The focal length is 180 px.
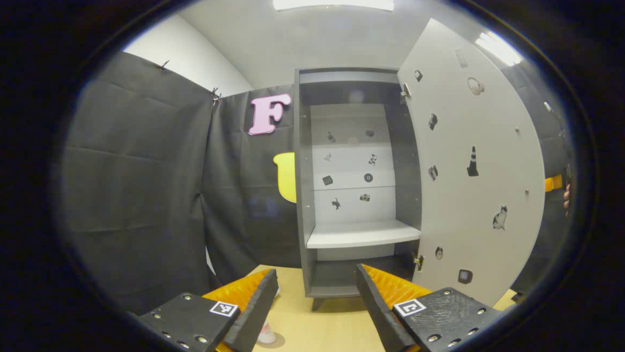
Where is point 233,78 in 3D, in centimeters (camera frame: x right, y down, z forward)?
(-116.1, -162.9, 193.5)

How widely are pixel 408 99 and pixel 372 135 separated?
1.076 feet

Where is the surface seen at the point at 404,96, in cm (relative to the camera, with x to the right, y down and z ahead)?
(31.8, -32.2, 48.0)

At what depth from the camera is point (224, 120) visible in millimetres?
1128

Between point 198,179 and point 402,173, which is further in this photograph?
point 198,179

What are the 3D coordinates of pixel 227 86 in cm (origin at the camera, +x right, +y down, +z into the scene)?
(-114.0, -137.7, 181.5)

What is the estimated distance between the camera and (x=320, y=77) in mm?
536

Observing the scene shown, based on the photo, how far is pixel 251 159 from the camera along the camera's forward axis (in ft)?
3.400

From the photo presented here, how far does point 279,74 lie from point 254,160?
2142 mm

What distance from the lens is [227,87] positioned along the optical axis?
181.9 centimetres

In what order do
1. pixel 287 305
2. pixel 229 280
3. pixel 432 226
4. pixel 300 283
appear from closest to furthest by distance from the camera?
1. pixel 432 226
2. pixel 287 305
3. pixel 300 283
4. pixel 229 280

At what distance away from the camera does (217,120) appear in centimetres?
111.1

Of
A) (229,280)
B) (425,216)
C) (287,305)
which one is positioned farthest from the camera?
(229,280)

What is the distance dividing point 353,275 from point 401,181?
0.481m

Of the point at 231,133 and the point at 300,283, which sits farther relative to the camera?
the point at 231,133

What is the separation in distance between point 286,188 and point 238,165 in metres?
0.372

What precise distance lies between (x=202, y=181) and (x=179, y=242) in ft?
1.641

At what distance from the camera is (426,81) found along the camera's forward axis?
0.316 m

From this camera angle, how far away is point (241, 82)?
2.150m

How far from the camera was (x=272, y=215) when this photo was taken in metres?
0.956

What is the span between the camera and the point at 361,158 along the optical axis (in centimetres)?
77.6

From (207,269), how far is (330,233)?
0.954 m
